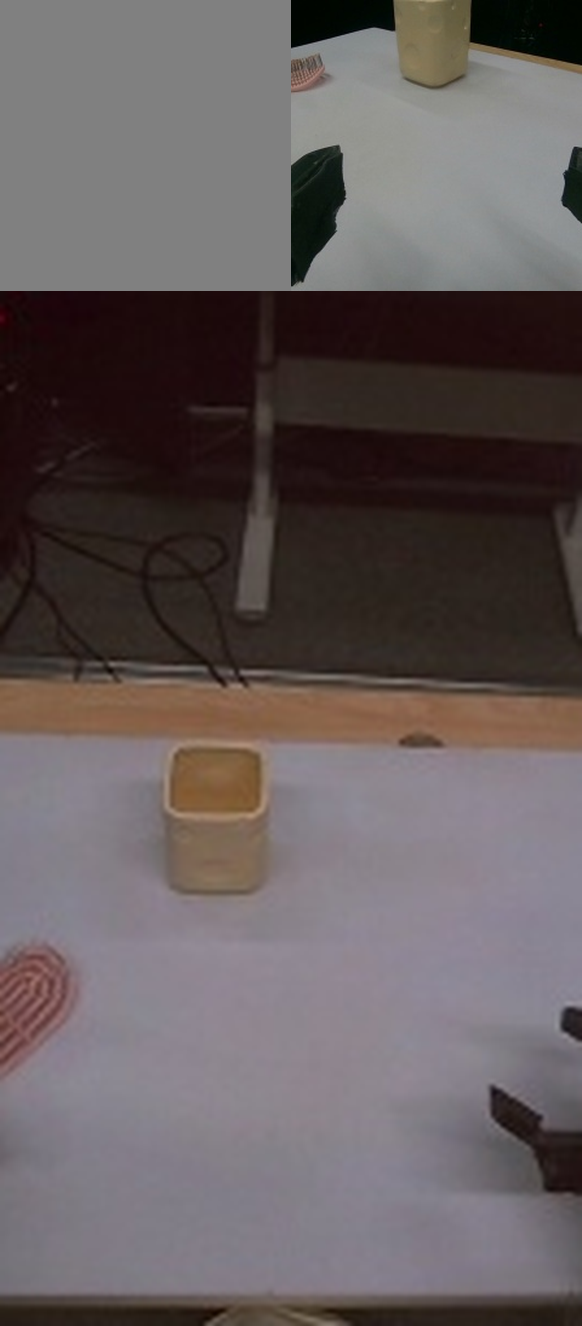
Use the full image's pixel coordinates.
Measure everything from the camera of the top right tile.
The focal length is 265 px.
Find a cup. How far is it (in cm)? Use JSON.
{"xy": [433, 40], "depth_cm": 32.1}
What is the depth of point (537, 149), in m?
0.247
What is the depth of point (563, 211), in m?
0.189
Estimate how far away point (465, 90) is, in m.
0.359
